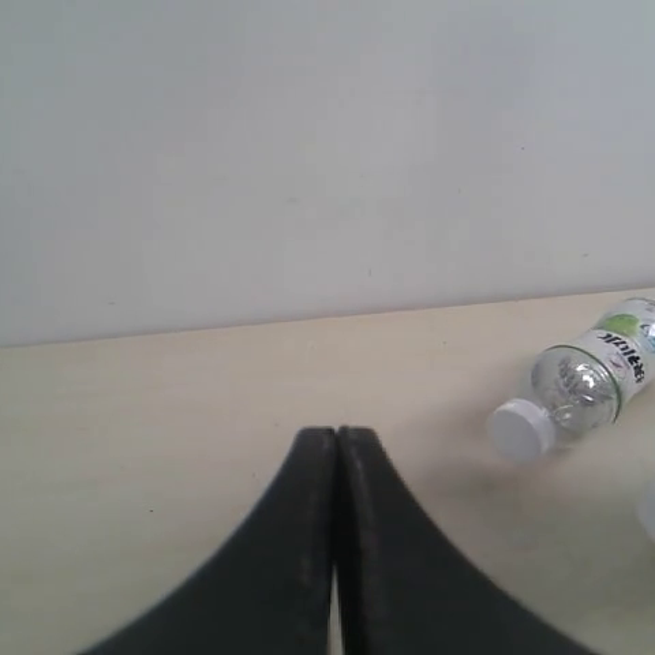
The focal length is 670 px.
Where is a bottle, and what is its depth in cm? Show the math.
Pixel: (581, 381)
Endpoints: (563, 344), (612, 421)
Span in pixels = sqrt((612 - 563)^2 + (421 - 344)^2) = 91 px
Actual span: about 6.0 cm
Depth = focal length * actual span / span in pixels = 670 * 6.0 / 91 = 44.2 cm
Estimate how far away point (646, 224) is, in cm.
76.4
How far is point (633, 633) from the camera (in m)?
0.349
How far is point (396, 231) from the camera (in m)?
0.700
